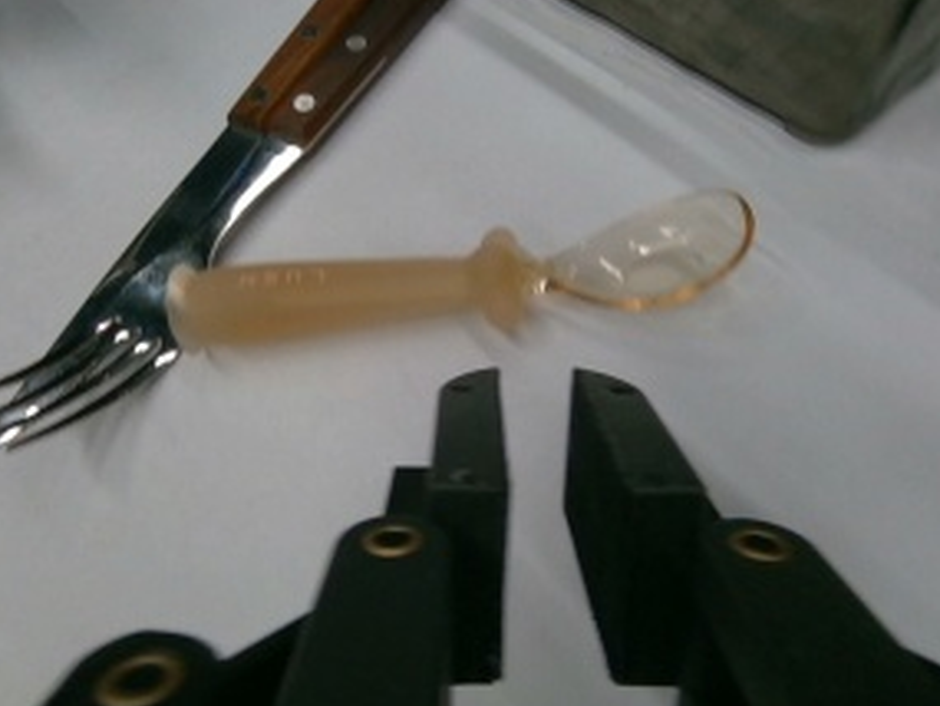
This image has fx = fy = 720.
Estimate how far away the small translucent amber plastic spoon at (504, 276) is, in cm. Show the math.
Actual size ≈ 13.2 cm
Endpoints: (174, 325), (749, 240)
Apparent size = √((749 - 174)² + (325 - 240)²) = 581 px
Distance from the camera = focal length · actual size / apparent size = 720 · 13.2 / 581 = 16.4 cm
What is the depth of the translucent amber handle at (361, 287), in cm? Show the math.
Actual size ≈ 8.1 cm
Endpoints: (168, 298), (534, 278)
Apparent size = √((534 - 168)² + (298 - 278)²) = 367 px
Distance from the camera = focal length · actual size / apparent size = 720 · 8.1 / 367 = 15.9 cm
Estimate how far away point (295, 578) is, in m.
0.142
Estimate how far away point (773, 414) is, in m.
0.145
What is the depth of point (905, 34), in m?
0.153
